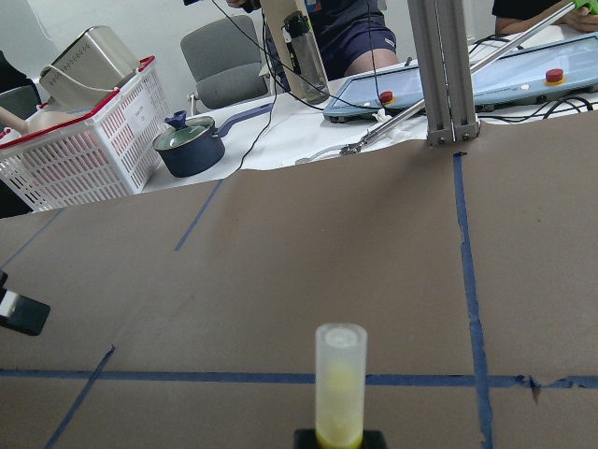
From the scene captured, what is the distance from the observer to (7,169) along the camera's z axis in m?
1.017

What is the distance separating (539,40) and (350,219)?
0.795 m

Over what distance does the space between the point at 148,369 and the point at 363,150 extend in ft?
1.977

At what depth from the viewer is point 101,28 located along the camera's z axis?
1205 millimetres

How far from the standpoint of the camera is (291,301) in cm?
47.4

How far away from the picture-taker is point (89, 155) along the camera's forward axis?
0.988m

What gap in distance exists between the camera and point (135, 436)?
40.2cm

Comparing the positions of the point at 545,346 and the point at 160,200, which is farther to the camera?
the point at 160,200

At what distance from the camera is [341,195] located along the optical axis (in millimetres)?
611

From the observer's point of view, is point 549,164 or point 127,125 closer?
point 549,164

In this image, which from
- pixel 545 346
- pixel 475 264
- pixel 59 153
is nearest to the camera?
pixel 545 346

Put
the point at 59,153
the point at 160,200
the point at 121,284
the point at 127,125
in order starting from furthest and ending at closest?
the point at 127,125 > the point at 59,153 > the point at 160,200 > the point at 121,284

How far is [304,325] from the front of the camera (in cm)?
44.1

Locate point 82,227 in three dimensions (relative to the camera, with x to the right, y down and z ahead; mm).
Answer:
(-412, 9, 818)

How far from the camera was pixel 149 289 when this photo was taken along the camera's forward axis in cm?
58.5

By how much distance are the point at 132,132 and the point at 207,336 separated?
78.6 cm

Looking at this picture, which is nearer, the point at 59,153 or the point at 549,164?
the point at 549,164

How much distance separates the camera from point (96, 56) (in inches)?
45.15

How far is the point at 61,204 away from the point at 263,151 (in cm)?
52.0

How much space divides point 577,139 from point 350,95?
0.640 metres

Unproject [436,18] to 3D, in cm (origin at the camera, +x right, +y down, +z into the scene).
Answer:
(16.4, -24.6, 51.8)

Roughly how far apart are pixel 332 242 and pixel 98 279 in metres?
0.366

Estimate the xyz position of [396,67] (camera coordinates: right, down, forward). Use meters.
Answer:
(0.259, -0.417, 1.161)
